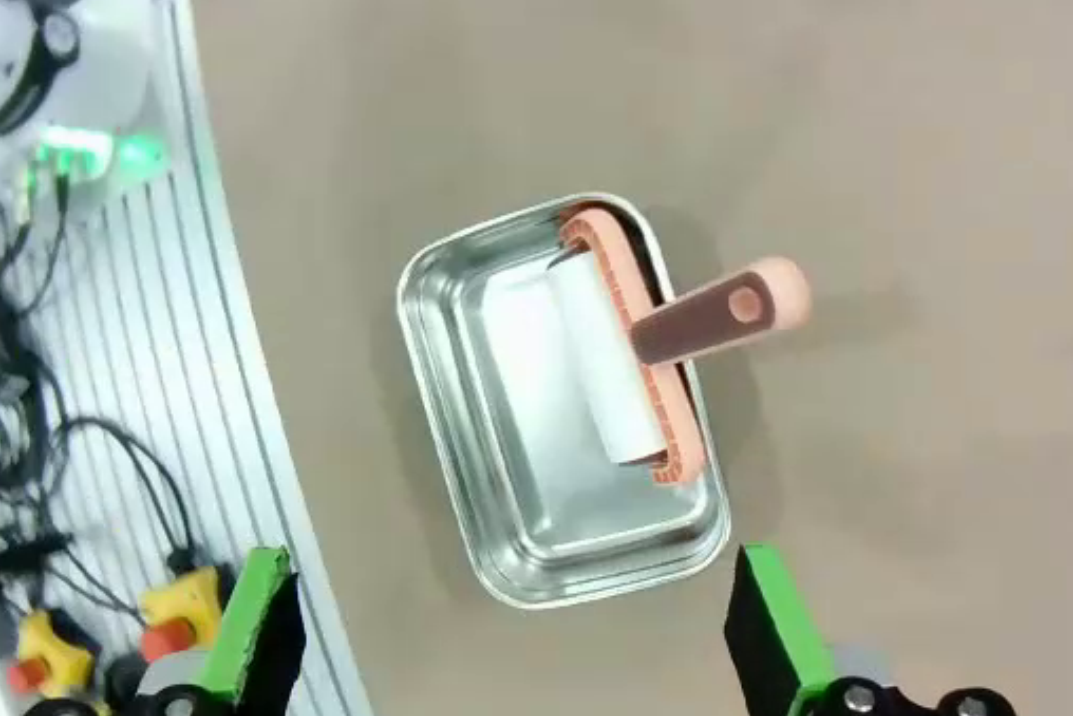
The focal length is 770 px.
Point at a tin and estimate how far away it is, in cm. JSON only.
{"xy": [558, 410], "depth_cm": 40.7}
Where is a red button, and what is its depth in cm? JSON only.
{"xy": [24, 674], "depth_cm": 60.8}
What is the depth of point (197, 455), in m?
0.636
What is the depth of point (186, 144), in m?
0.623
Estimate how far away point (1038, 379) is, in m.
0.346
